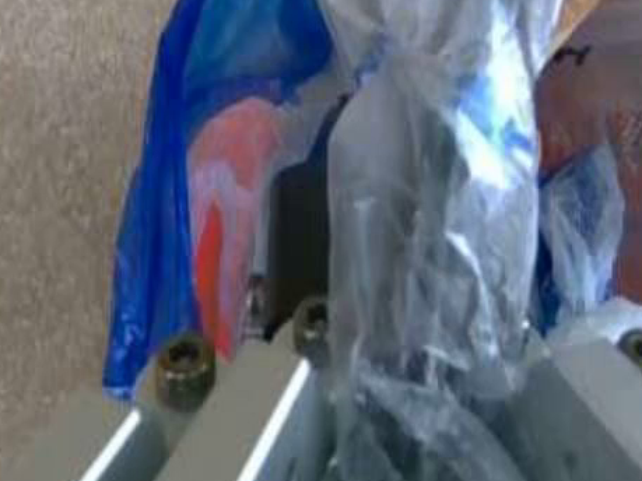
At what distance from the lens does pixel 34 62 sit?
13.22 inches

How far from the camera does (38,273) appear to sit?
0.330 m

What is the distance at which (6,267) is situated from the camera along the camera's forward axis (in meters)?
0.325

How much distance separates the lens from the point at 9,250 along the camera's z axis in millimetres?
326

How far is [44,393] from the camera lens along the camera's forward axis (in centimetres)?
32.7

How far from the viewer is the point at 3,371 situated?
0.321 meters

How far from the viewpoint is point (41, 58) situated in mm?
337

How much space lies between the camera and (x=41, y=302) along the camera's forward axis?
330 millimetres

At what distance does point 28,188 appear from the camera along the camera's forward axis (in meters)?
0.331

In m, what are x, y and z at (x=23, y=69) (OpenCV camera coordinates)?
(-0.150, -0.064, 0.333)

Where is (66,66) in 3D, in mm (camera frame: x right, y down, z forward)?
(-131, -67, 342)
